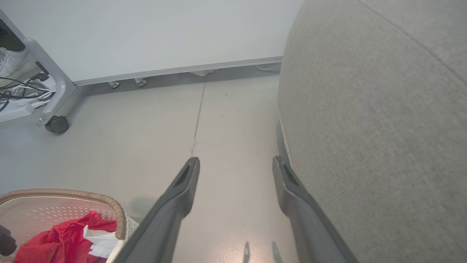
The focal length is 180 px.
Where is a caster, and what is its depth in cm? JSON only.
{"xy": [57, 124], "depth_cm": 53.8}
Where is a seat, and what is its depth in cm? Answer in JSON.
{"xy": [382, 128], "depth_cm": 10.0}
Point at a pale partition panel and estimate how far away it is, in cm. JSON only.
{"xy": [145, 36], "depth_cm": 49.8}
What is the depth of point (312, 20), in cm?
19.2
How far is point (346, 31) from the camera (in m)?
0.139
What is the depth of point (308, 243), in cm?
6.1
